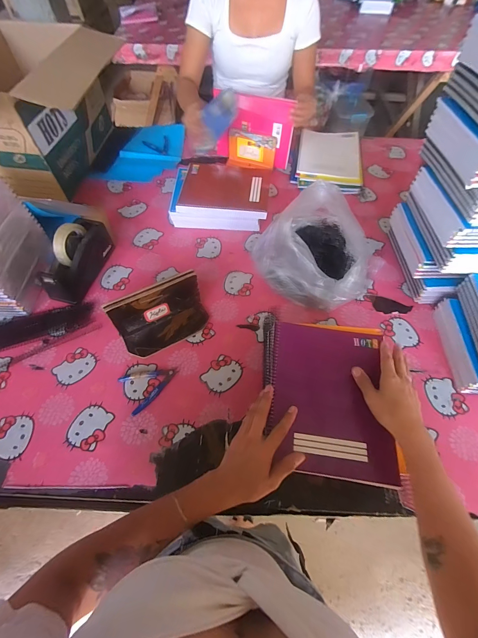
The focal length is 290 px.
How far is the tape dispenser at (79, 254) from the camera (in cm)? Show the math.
Opposite edges: (91, 220), (63, 302)
Physical size ~ 21.1 cm
Size in pixels = sqrt((91 - 63)**2 + (302 - 220)**2) = 87 px
Distance = focal length * physical size / size in pixels = 290 * 21.1 / 87 = 70.3 cm
